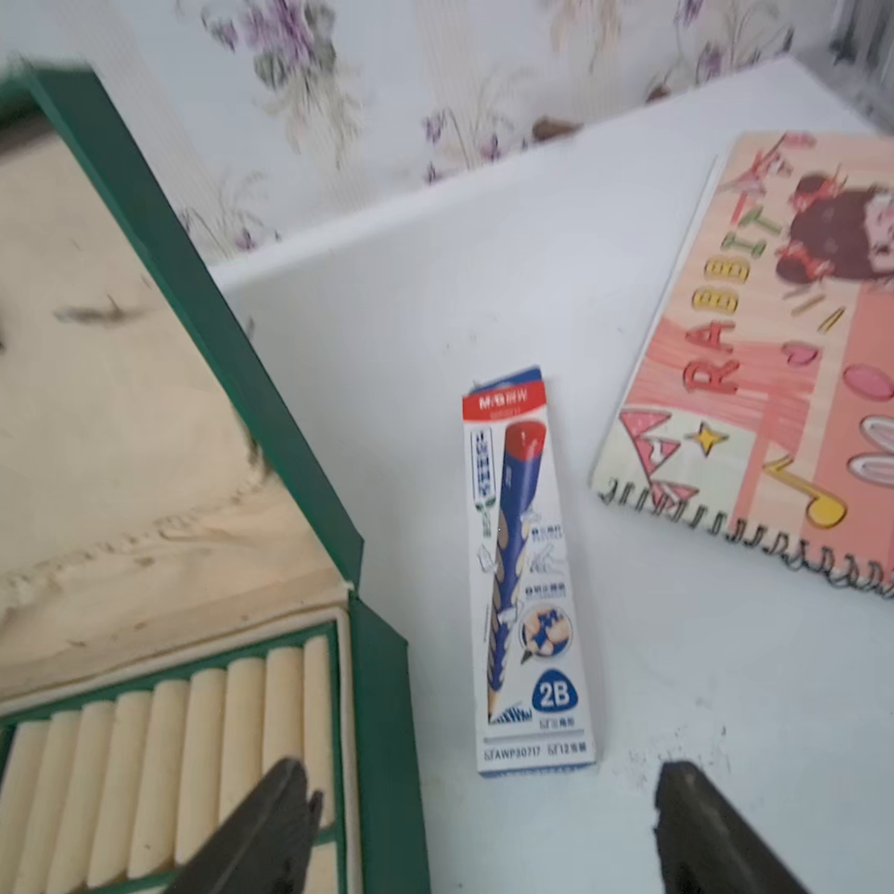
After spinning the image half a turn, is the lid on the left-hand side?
no
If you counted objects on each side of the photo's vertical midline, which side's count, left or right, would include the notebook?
right
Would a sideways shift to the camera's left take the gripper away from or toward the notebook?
away from
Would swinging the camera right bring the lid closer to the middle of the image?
no
